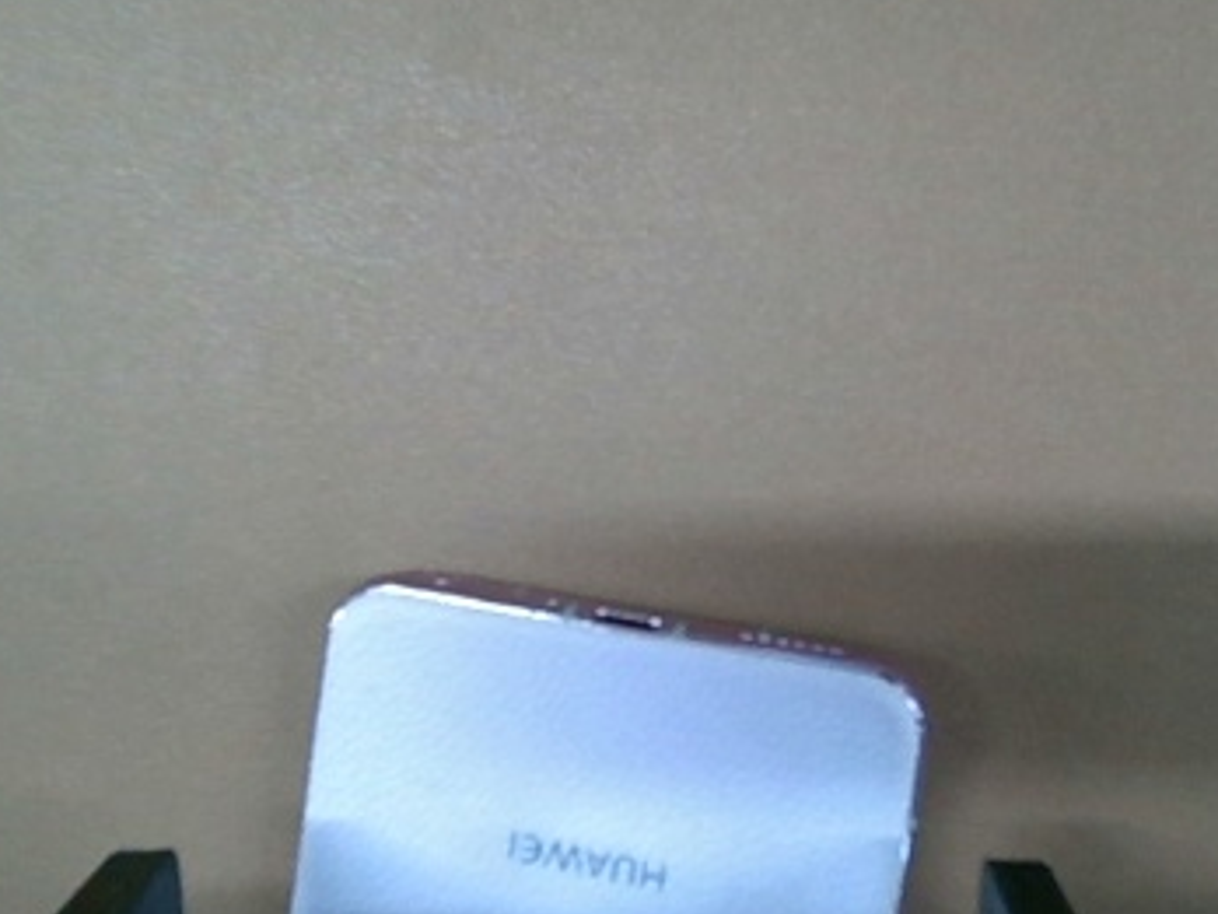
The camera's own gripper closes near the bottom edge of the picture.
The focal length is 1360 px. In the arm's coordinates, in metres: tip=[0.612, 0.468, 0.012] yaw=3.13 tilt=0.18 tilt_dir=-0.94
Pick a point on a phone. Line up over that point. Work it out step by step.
Phone: pixel (593, 905)
Going straight down, the gripper lands at: (595, 894)
Gap right in the image ≈ 0.000 m
Gap up in the image ≈ -0.001 m
Image right, in the arm's axes = (cos(yaw), sin(yaw)) = (cos(3.13), sin(3.13)) = (-1.000, 0.012)
Image up, in the arm's axes = (-sin(yaw), cos(yaw)) = (-0.012, -1.000)
Move = gap right × image right + gap up × image up = 0.000 × (-1.000, 0.012) + (-0.001) × (-0.012, -1.000) = (0.000, 0.001) m
Target = tip + move = (0.612, 0.468) + (0.000, 0.001) = (0.612, 0.469) m
Distance to move = √(0.000² + 0.001²) = 0.001 m
Lined up to begin with (within 0.02 m)? 0.001 < 0.02, so yes
